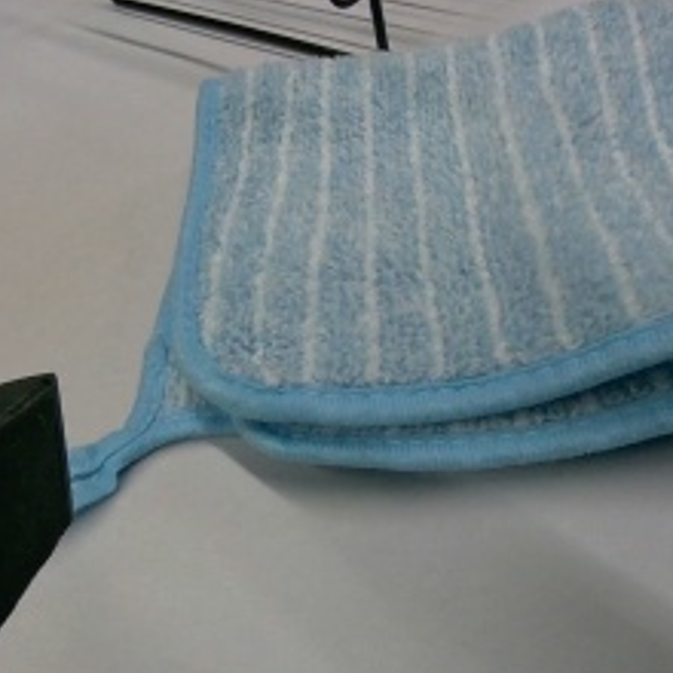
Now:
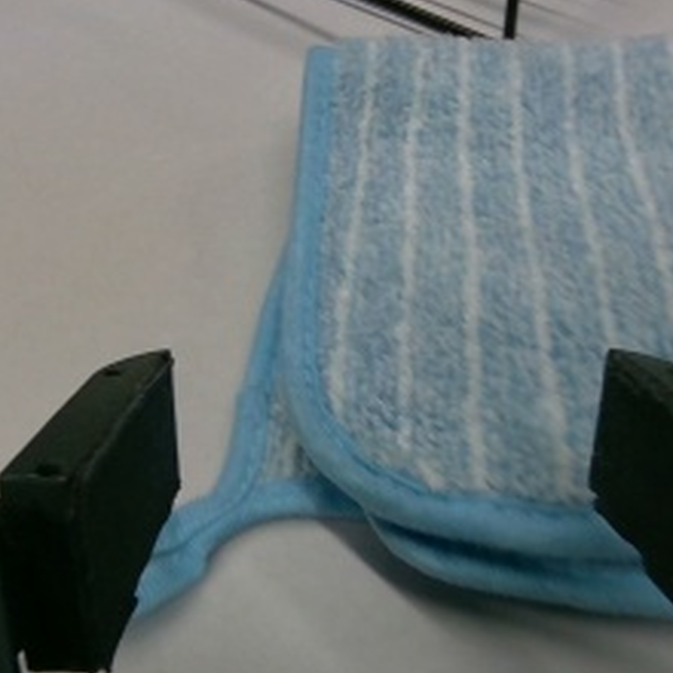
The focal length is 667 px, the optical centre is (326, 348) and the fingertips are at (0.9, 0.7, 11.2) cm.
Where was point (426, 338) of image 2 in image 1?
[277, 281]
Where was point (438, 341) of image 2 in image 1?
[286, 282]
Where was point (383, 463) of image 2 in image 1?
[236, 373]
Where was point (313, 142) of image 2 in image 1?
[204, 151]
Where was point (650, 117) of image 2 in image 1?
[473, 99]
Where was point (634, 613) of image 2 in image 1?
[436, 468]
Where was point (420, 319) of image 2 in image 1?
[274, 269]
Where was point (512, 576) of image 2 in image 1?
[338, 449]
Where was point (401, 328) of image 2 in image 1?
[259, 277]
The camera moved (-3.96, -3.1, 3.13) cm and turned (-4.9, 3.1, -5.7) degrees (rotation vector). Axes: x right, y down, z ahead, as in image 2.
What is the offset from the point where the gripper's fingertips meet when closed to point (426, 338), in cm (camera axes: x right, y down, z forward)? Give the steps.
Same point in image 1: (277, 281)
Lens distortion: small
With the camera's turn undone = (277, 281) rotated by (4.9, -3.1, 5.7) degrees = (250, 216)
Parallax in x = 250 - 426 = -176 px
Pixels from centre = 250 - 326 = -76 px
Depth = (focal length * move right - pixels from centre * move ahead) / parallax = (667 * (-3.96) - (-76) * 3.13) / (-176) = (-2641.32 - (-237.88)) / (-176) = -2403.44 / (-176) = 13.7 cm
Right of the camera = (x - centre x) * depth / focal length = (426 - 326) * 13.7 / 667 = 2.1 cm
Down from the camera = (y - centre y) * depth / focal length = (338 - 348) * 13.7 / 667 = -0.2 cm
Offset = (right, down, depth) - fingertips = (2.1, -0.2, 13.7) - (0.9, 0.7, 11.2) = (1.2, -0.9, 2.5) cm
Between the fingers? no
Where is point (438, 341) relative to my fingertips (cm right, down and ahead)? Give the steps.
Same point in image 1: (286, 282)
Lens distortion: small
With the camera's turn undone = (286, 282) rotated by (4.9, -3.1, 5.7) degrees = (259, 218)
Parallax in x = 259 - 438 = -179 px
Pixels from centre = 259 - 326 = -67 px
Depth = (focal length * move right - pixels from centre * move ahead) / parallax = (667 * (-3.96) - (-67) * 3.13) / (-179) = (-2641.32 - (-209.71)) / (-179) = -2431.61 / (-179) = 13.6 cm
Right of the camera = (x - centre x) * depth / focal length = (438 - 326) * 13.6 / 667 = 2.3 cm
Down from the camera = (y - centre y) * depth / focal length = (341 - 348) * 13.6 / 667 = -0.1 cm
Offset = (right, down, depth) - fingertips = (2.3, -0.1, 13.6) - (0.9, 0.7, 11.2) = (1.4, -0.8, 2.4) cm
Between the fingers? no
